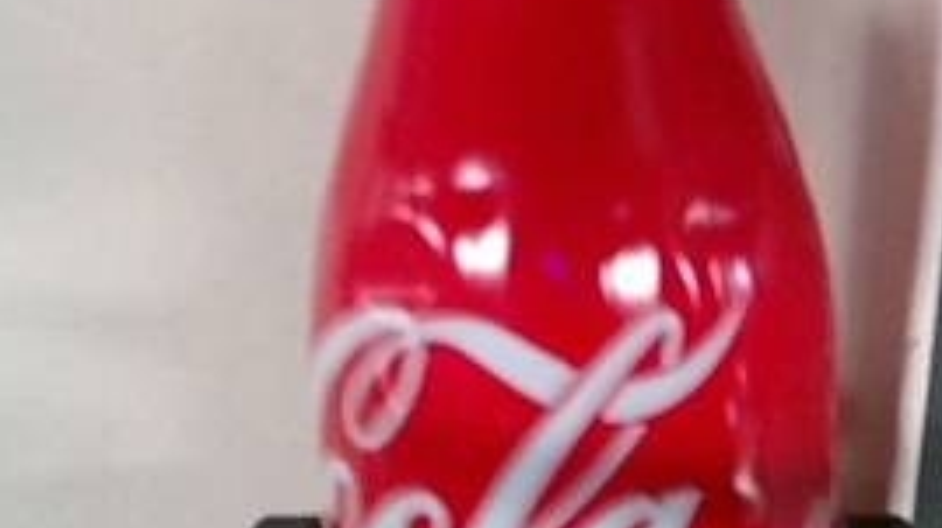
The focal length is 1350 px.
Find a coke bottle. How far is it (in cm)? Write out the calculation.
Location: (576, 375)
Edges: (330, 201), (803, 191)
Size in the image = √((803 - 330)² + (201 - 191)²) = 473 px
True size ≈ 4.7 cm
Distance from the camera = focal length · true size / size in the image = 1350 · 4.7 / 473 = 13.4 cm
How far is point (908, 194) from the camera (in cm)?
17.3
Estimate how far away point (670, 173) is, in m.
0.126
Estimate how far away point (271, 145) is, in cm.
17.7
